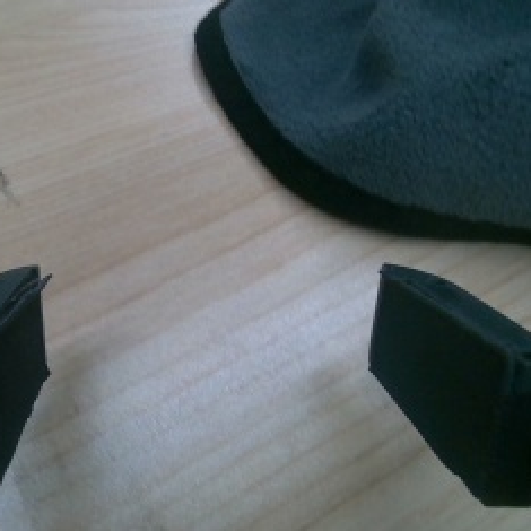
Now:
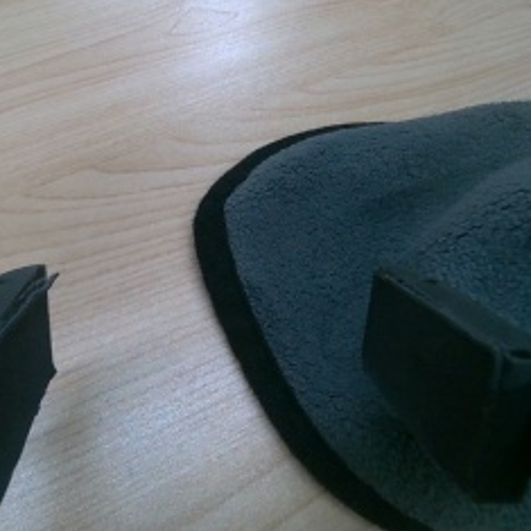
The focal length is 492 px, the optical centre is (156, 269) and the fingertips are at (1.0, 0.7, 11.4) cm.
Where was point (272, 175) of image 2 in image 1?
out of view
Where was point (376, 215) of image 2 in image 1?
[350, 25]
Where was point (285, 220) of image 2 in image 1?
[273, 23]
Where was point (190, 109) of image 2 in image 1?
out of view
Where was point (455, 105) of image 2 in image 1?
out of view
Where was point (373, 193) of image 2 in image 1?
[348, 5]
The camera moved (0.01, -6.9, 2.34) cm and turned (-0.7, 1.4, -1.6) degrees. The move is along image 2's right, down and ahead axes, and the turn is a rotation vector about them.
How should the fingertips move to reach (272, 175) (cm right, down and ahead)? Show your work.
Match in image 1: out of view, so can't triangulate
Depth by eye ≈ 15.3 cm
Right of the camera = (x - centre x) × depth / focal length = (272 - 156) × 15.3 / 492 = 3.6 cm
Down from the camera = (y - centre y) × depth / focal length = (175 - 269) × 15.3 / 492 = -2.9 cm
Offset = (right, down, depth) - fingertips = (3.6, -2.9, 15.3) - (1.0, 0.7, 11.4) = (2.6, -3.6, 3.9) cm
Between the fingers? no
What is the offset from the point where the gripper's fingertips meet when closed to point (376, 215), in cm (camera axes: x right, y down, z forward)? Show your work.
Match in image 1: (350, 25)
Lens distortion: small
Without the rotation = (350, 25) rotated by (0.7, -1.4, 1.6) degrees = (344, 25)
Shift in y = 25 - 215 = -190 px
Pixels from centre = 25 - 269 = -244 px
Depth = (focal length × move down - pixels from centre × move ahead) / shift = (492 × (-6.9) - (-244) × 2.34) / (-190) = (-3394.8 - (-570.96)) / (-190) = -2823.84 / (-190) = 14.9 cm
Right of the camera = (x - centre x) × depth / focal length = (376 - 156) × 14.9 / 492 = 6.7 cm
Down from the camera = (y - centre y) × depth / focal length = (215 - 269) × 14.9 / 492 = -1.6 cm
Offset = (right, down, depth) - fingertips = (6.7, -1.6, 14.9) - (1.0, 0.7, 11.4) = (5.7, -2.3, 3.5) cm
Between the fingers? no
